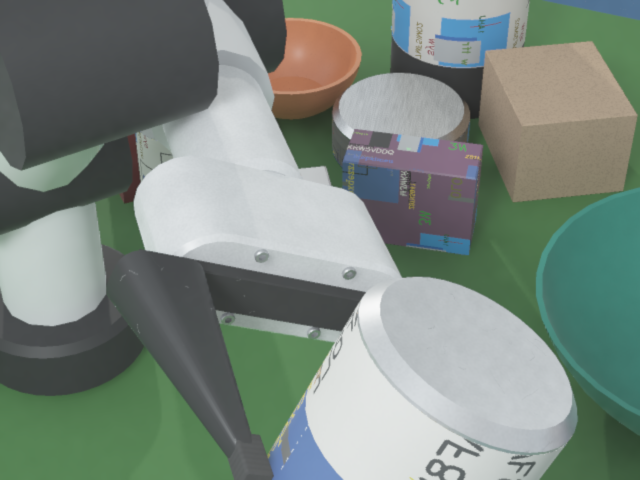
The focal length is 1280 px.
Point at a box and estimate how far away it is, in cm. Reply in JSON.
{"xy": [555, 121], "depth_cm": 73.6}
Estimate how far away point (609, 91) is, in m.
0.759
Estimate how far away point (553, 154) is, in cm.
75.1
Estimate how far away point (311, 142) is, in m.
0.818
